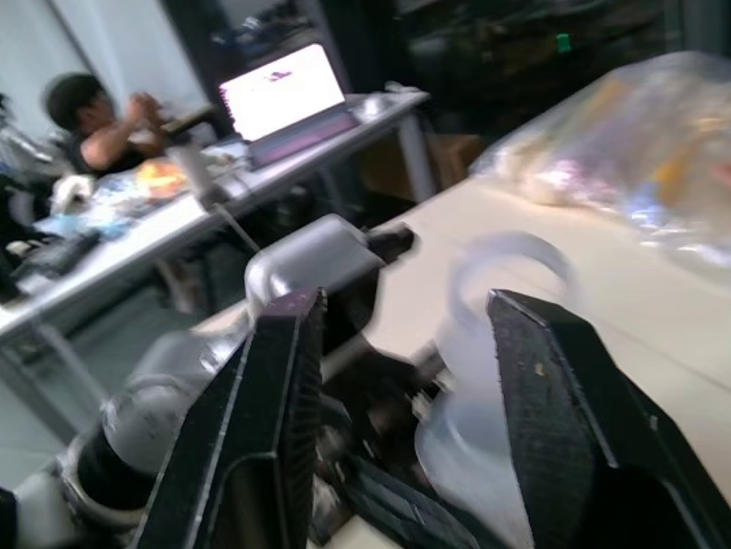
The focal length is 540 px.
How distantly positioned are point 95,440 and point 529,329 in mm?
289

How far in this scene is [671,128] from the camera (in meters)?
0.651

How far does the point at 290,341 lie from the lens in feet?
0.243

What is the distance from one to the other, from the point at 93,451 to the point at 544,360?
0.295m

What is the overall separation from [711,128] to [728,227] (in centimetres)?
18.0

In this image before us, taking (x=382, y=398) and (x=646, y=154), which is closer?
(x=382, y=398)

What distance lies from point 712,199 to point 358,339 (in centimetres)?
49.1

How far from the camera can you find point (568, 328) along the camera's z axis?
7.7 cm

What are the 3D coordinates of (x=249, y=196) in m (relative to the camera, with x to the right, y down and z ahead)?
(-0.293, -0.198, 1.359)

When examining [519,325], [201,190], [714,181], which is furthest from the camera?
[201,190]

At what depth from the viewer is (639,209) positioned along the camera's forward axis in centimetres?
56.5

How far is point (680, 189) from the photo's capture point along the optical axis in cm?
57.4

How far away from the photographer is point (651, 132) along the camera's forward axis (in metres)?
0.654

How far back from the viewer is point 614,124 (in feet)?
2.219

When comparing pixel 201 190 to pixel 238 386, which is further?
pixel 201 190

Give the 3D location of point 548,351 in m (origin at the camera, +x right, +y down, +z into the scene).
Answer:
(0.025, 0.011, 0.075)

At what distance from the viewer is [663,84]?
27.70 inches

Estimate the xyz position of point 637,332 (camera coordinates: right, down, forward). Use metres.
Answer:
(0.229, 0.049, 0.460)

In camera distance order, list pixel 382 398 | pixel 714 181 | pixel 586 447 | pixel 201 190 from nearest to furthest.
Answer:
1. pixel 586 447
2. pixel 382 398
3. pixel 714 181
4. pixel 201 190

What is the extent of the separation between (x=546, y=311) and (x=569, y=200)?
0.597 metres

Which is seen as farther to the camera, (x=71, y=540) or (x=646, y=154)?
(x=646, y=154)

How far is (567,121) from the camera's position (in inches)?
28.65

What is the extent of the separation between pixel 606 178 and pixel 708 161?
105 mm
